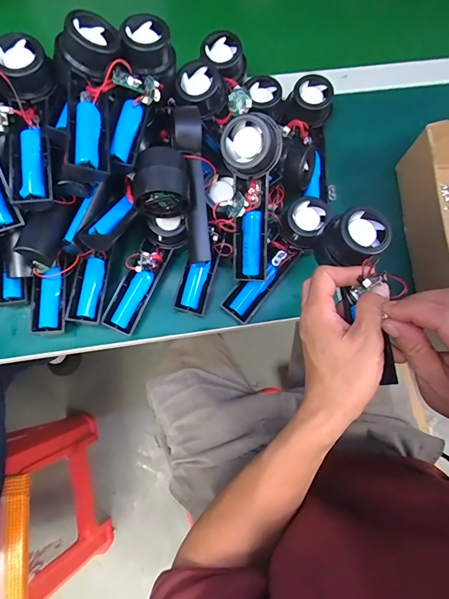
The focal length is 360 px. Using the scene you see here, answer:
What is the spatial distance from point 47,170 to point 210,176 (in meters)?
0.156

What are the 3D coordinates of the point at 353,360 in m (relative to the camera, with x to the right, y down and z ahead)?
(0.099, 0.047, 0.275)

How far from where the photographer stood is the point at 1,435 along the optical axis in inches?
21.83

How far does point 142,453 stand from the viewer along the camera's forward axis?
3.263 ft

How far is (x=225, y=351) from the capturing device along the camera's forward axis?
25.24 inches

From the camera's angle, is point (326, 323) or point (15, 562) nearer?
point (326, 323)

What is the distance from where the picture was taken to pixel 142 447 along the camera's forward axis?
999 mm

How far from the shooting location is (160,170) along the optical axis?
1.060 feet

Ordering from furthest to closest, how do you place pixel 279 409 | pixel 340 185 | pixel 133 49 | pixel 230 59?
pixel 279 409, pixel 340 185, pixel 230 59, pixel 133 49

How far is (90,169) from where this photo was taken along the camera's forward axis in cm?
30.0

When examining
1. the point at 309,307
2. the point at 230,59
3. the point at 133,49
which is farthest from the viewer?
the point at 230,59

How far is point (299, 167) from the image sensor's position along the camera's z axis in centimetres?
39.3

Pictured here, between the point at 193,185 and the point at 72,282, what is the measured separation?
0.554 feet

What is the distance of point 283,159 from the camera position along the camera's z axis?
1.314ft

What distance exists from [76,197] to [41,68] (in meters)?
0.116

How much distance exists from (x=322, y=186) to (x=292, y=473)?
31.8cm

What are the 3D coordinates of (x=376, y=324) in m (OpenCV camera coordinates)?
(0.118, 0.020, 0.281)

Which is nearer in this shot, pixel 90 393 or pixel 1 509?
pixel 1 509

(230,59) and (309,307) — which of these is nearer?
(309,307)

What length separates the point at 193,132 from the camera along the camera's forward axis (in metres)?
0.350

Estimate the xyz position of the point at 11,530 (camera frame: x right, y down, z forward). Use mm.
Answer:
(-339, 368, 551)

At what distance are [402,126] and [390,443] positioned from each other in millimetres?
425

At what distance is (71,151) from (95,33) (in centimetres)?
12.9
